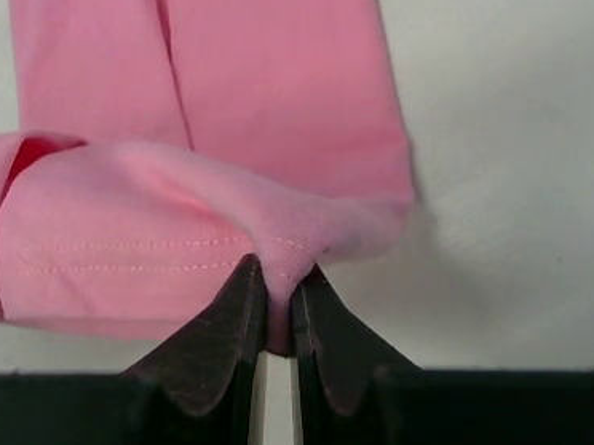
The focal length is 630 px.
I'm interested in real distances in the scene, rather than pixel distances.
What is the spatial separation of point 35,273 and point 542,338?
200mm

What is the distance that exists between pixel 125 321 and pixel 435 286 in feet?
0.492

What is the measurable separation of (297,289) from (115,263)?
0.079 m

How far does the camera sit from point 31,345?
0.359m

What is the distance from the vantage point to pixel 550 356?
265mm

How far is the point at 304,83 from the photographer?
0.316 m

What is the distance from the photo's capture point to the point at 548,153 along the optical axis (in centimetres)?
27.3

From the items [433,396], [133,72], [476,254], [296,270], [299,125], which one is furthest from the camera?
[133,72]

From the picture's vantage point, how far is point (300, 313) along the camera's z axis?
0.107 m

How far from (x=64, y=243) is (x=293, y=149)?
0.499 feet

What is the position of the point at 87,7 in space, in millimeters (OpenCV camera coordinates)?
(-128, -132, 373)

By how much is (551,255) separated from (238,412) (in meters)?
0.219

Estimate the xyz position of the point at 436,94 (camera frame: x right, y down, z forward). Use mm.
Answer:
(65, -60, 293)

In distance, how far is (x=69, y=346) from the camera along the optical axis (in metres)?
0.349

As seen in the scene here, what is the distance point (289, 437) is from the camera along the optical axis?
0.301 meters

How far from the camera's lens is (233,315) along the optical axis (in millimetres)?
105

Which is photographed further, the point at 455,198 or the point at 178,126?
the point at 178,126

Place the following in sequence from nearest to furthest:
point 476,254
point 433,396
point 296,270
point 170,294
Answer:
point 433,396 < point 296,270 < point 170,294 < point 476,254

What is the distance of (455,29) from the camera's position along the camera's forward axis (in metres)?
0.292

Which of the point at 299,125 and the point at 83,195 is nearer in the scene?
the point at 83,195

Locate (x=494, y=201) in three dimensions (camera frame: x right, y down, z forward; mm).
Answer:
(87, -9, 279)

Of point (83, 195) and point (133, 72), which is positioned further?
point (133, 72)

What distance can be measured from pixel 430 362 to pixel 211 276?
145mm
